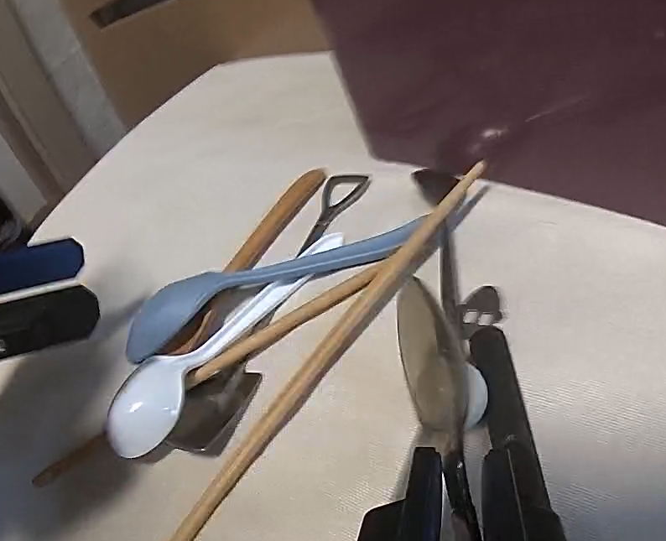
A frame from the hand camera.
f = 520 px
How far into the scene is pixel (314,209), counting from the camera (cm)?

25.9 cm

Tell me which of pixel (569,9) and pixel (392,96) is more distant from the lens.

pixel (392,96)

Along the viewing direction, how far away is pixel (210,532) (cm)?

15.8 cm

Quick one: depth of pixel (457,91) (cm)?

20.1 cm

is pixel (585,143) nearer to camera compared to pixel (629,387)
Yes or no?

no

